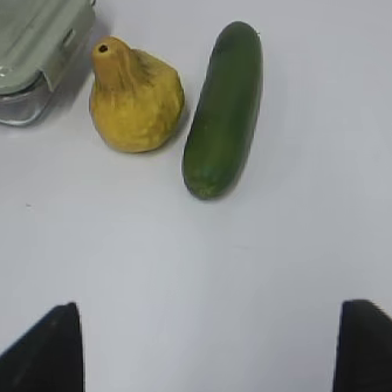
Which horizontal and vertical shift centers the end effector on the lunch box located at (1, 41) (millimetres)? 140 mm left and 19 mm up, roughly.
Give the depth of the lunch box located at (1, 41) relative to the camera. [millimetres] The camera is 406 mm from the lunch box located at (1, 41).
